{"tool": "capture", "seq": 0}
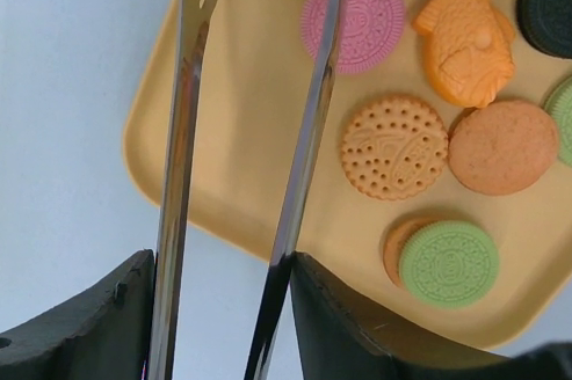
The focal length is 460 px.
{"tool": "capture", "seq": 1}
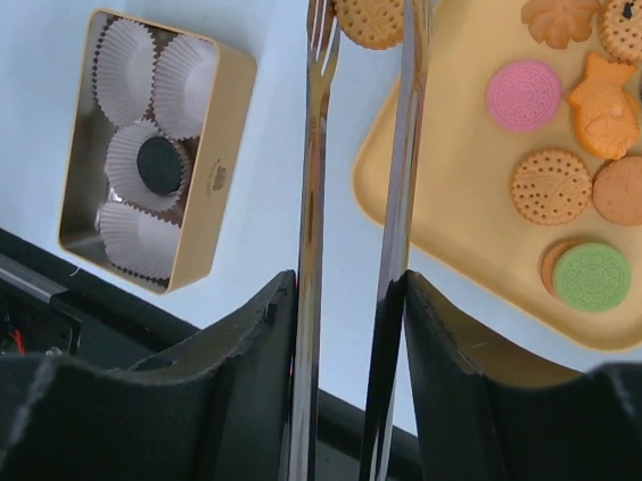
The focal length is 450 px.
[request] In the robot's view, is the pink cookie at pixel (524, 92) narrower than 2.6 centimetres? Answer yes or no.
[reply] no
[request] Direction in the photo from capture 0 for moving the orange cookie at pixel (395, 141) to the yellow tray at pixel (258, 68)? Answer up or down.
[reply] up
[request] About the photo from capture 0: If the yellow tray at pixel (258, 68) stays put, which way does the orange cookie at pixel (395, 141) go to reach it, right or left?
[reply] left
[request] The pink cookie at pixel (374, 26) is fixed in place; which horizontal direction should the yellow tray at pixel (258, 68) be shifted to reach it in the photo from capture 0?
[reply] right
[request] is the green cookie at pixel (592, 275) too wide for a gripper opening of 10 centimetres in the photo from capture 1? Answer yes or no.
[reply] no
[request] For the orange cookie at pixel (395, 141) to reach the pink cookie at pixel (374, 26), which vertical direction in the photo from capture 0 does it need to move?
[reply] up
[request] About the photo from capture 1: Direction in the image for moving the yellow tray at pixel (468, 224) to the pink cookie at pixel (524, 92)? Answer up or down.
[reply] up
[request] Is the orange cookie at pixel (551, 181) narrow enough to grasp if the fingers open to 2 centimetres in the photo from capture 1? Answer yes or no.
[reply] no
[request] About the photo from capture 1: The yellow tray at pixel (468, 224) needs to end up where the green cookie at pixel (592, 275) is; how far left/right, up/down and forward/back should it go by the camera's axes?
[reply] 6.8 centimetres right, then 3.2 centimetres down, then 3.2 centimetres back
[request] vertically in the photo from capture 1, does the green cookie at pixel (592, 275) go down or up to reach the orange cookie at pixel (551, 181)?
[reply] up
